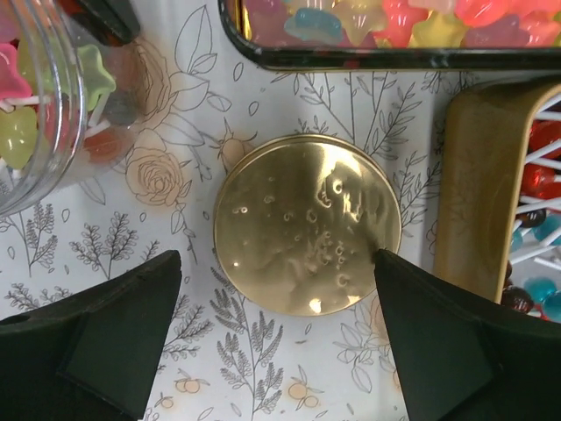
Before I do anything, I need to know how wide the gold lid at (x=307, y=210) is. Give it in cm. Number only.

8.0

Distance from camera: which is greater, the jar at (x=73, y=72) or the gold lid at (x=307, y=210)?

gold lid

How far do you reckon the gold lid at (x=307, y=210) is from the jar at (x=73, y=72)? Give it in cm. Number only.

9.3

